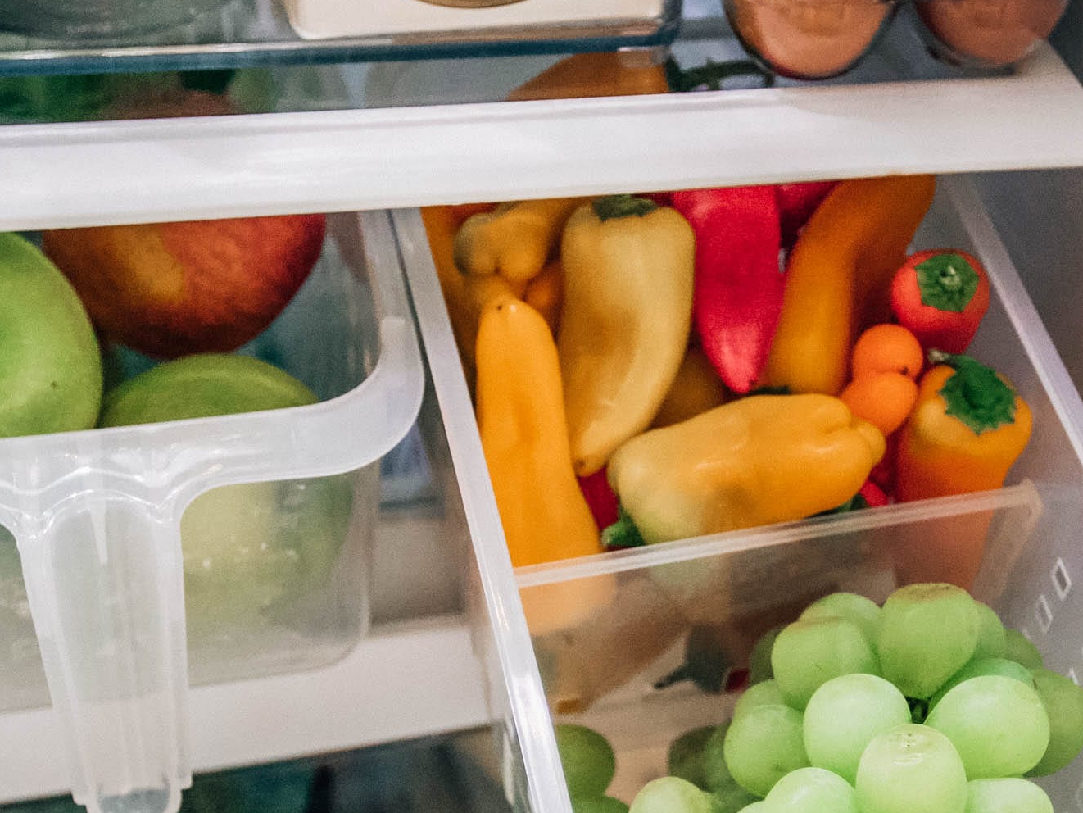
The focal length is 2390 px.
**How long is the green apple seen at [242, 517] physically in m? A rough figure will do.**
around 0.07 m

**Tell me how wide the yellow sweet pepper seen at [623, 320] is. In m, please. A rough figure will do.**
around 0.04 m

